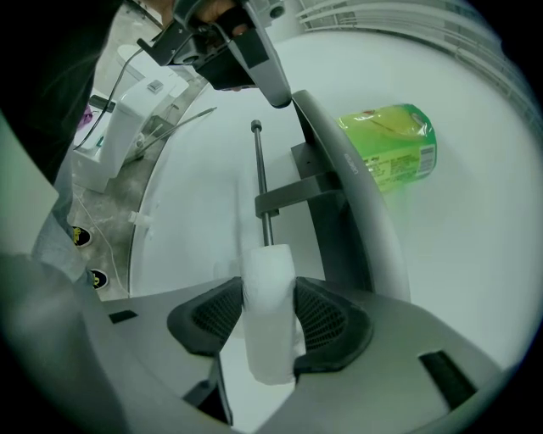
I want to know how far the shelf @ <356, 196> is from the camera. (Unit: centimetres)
6.8 centimetres
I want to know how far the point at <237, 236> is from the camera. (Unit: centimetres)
22.2 centimetres
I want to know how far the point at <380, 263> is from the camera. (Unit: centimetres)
5.2 centimetres
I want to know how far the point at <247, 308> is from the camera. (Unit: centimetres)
9.0 centimetres
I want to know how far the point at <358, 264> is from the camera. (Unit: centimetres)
12.5 centimetres
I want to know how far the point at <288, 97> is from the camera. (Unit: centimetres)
9.8 centimetres
